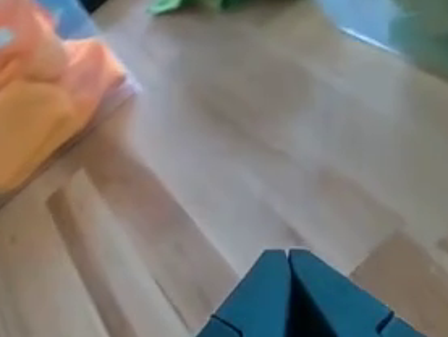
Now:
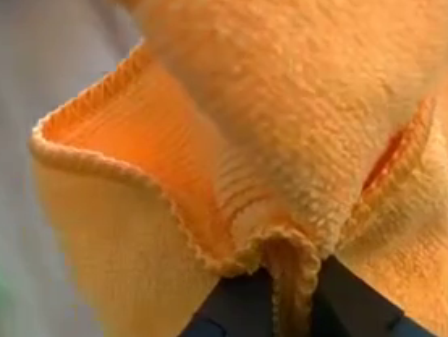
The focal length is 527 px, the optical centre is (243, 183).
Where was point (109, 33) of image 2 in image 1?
[69, 247]
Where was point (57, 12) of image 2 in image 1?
[27, 230]
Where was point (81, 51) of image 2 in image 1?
[47, 265]
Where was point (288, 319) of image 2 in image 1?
on the gripper
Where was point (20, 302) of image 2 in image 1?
out of view
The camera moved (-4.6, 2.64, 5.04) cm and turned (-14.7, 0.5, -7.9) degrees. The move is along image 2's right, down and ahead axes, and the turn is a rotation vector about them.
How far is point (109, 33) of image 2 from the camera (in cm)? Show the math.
Match in image 1: (69, 247)
Lens distortion: small
Without the rotation = (69, 247) rotated by (14.7, -0.5, 7.9) degrees = (65, 86)
Parallax in y = 86 - 33 = 53 px
Pixels from centre = 86 - 183 = -97 px
Depth = (focal length * move down - pixels from centre * move ahead) / parallax = (527 * 2.64 - (-97) * 5.04) / 53 = (1391.28 - (-488.88)) / 53 = 1880.16 / 53 = 35.5 cm
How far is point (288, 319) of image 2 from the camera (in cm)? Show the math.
Match in image 1: it moves with the camera, so can't triangulate
Estimated depth: about 8.9 cm
